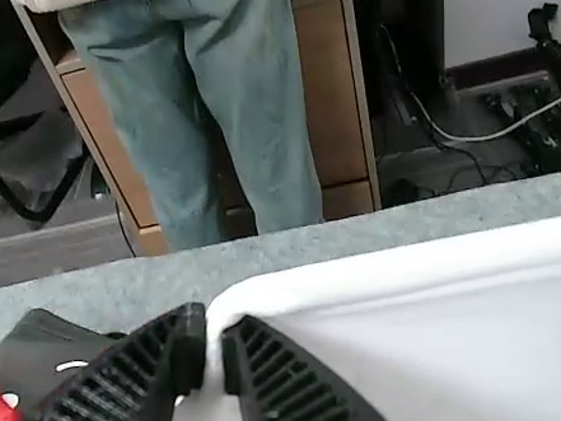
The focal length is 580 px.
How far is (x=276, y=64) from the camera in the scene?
81.8 centimetres

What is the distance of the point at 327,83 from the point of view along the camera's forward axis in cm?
102.6

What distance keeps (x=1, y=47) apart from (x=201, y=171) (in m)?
1.001

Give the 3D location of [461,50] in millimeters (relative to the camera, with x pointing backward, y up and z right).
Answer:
(-1611, 429, 481)

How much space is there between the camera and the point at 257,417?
93mm

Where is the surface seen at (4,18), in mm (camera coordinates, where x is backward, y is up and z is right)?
(-1577, 541, -775)

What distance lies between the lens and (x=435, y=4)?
152.2 cm

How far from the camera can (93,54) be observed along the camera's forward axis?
0.817 metres

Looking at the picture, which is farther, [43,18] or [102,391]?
[43,18]

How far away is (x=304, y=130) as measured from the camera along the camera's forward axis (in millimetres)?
903

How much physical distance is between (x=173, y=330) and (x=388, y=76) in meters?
1.612

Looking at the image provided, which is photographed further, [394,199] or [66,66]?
[394,199]

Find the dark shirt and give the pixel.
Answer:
(43, 350)

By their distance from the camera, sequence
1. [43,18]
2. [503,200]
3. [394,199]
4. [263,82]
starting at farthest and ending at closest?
[394,199], [43,18], [263,82], [503,200]

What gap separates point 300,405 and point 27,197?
5.866ft

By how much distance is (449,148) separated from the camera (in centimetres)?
149.5

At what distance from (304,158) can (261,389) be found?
829 mm

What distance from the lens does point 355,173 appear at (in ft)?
3.805
